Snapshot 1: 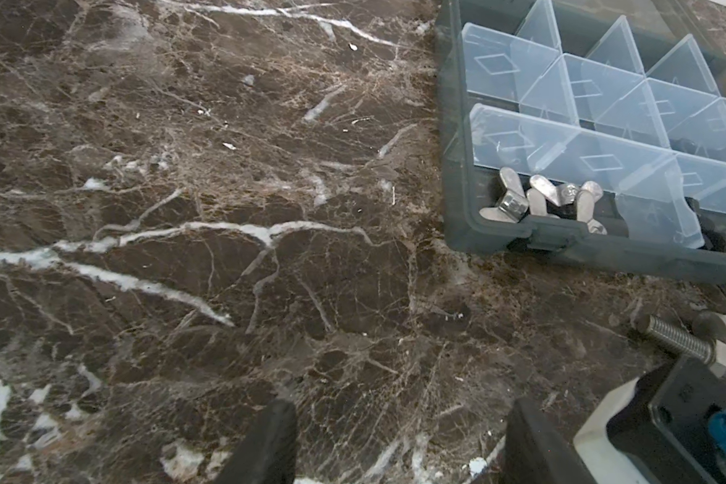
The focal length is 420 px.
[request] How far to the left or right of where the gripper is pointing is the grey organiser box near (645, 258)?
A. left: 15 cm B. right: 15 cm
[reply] B. right: 15 cm
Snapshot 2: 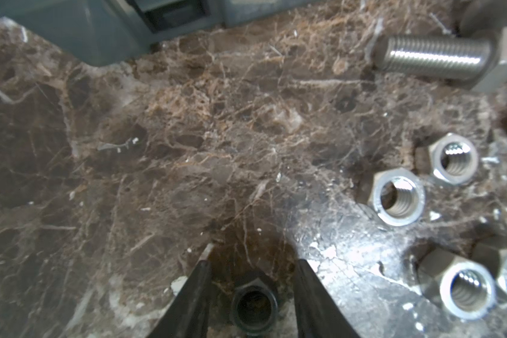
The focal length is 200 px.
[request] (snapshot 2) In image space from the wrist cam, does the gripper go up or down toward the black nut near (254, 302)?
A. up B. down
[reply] B. down
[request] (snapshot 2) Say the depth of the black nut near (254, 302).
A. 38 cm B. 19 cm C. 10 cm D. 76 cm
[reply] C. 10 cm
